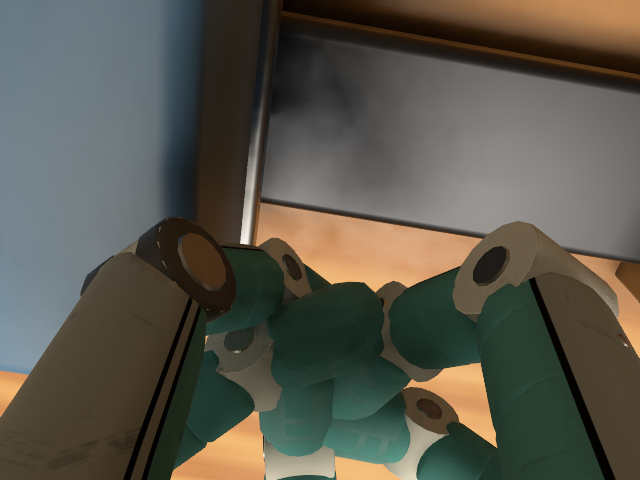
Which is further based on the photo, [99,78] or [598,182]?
[598,182]

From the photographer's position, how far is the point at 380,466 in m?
0.307

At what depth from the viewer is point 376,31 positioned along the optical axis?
0.168m

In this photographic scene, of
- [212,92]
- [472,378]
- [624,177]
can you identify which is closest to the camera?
[212,92]

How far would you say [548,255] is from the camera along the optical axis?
7.1cm

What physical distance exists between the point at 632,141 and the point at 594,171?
0.61 inches

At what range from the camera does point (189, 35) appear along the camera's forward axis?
0.087 m

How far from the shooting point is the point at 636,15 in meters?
0.182

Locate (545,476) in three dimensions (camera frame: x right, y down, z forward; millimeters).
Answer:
(22, 23, 47)

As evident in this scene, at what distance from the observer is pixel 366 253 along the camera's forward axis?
0.235 m

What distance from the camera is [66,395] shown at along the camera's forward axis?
5.0 centimetres

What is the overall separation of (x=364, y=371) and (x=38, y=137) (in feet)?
0.262

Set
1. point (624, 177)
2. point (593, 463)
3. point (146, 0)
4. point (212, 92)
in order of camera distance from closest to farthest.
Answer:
point (593, 463) < point (146, 0) < point (212, 92) < point (624, 177)

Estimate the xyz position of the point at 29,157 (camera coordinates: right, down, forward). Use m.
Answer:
(-0.057, -0.016, 0.096)

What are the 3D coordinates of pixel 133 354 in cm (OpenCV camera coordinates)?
(-2.2, 1.3, 5.7)

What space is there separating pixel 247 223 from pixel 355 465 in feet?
0.644

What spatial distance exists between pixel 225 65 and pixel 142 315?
0.070m

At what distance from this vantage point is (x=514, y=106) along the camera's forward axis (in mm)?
173

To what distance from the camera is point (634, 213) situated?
0.622 feet

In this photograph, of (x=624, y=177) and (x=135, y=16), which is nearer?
(x=135, y=16)

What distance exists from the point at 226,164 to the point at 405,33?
0.299 feet

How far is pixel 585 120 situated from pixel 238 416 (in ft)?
0.505

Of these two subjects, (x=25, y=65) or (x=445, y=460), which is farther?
(x=445, y=460)
